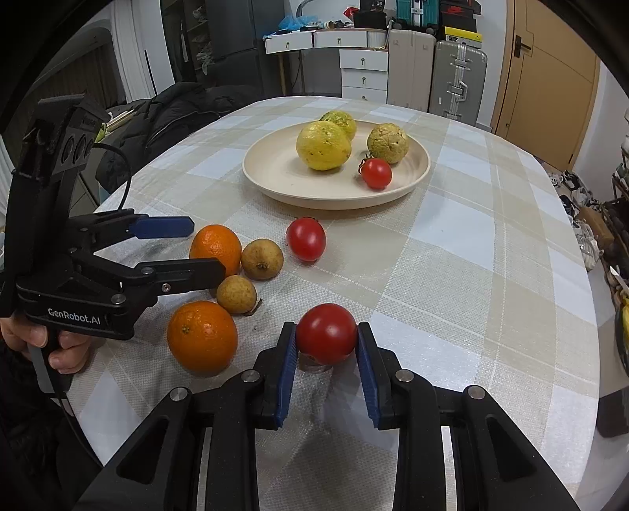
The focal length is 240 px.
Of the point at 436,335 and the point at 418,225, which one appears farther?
the point at 418,225

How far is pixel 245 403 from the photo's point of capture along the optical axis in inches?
2.45

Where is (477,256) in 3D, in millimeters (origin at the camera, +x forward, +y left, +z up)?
(169, -123, 13)

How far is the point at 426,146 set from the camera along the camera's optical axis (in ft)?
0.952

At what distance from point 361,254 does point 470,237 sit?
0.102 meters

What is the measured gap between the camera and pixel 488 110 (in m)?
1.345

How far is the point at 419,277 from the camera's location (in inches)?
6.32

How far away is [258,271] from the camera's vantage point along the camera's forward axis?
0.501ft

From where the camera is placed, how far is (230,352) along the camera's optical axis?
0.386 ft

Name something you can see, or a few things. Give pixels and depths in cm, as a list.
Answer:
- tomato [326,332]: 10.5 cm

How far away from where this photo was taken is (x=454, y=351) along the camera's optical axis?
0.127 metres

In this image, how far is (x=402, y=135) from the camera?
0.216 meters

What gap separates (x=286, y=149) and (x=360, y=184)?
0.119 metres

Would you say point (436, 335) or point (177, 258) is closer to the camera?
point (436, 335)

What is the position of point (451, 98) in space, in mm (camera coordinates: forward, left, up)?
(1136, -838, 1166)

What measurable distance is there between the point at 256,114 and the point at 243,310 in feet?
1.516

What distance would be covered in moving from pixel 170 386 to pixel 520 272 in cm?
27.8

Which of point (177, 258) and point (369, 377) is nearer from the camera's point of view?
point (369, 377)
